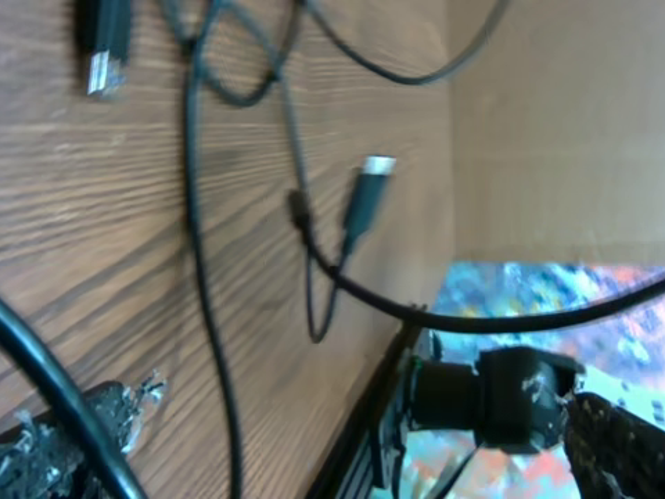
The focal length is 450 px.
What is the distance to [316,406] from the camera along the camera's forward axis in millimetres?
312

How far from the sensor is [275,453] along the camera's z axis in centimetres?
26.0

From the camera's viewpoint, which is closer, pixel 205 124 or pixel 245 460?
pixel 205 124

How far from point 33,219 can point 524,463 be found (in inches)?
47.61

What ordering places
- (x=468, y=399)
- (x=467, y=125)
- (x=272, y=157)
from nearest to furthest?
(x=272, y=157) → (x=468, y=399) → (x=467, y=125)

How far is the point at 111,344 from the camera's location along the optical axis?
156mm

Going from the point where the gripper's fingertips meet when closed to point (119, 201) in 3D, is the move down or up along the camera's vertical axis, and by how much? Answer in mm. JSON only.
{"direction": "up", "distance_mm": 51}

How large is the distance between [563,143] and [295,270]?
746 mm

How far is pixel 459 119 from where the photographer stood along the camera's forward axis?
88.5cm

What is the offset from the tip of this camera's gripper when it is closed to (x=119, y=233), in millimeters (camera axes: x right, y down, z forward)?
(-77, -40, 64)

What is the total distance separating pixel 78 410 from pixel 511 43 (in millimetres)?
920

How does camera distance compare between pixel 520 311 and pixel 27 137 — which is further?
pixel 520 311

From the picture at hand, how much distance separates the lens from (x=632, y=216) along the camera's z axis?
0.818 m

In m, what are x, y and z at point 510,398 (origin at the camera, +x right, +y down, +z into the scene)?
(0.147, 0.123, 0.364)

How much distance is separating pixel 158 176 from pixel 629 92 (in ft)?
2.853

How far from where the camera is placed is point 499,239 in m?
0.928

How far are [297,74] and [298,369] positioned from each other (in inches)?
7.25

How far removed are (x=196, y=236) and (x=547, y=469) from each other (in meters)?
1.159

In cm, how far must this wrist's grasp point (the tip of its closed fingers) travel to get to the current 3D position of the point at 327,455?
26.3

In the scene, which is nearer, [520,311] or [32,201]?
[32,201]

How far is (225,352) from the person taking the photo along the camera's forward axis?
21.6 cm

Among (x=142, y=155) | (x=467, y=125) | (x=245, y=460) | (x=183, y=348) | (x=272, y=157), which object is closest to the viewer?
(x=142, y=155)

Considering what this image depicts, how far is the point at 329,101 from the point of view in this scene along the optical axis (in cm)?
32.4

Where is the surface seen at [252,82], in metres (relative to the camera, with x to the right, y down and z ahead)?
(-0.041, -0.086, 0.234)

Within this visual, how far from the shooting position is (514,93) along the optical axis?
0.836 metres

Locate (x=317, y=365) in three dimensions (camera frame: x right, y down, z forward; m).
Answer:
(-0.010, 0.080, 0.314)

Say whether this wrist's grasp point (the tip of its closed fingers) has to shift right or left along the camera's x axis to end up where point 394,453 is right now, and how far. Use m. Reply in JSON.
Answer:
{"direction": "right", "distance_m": 0.050}
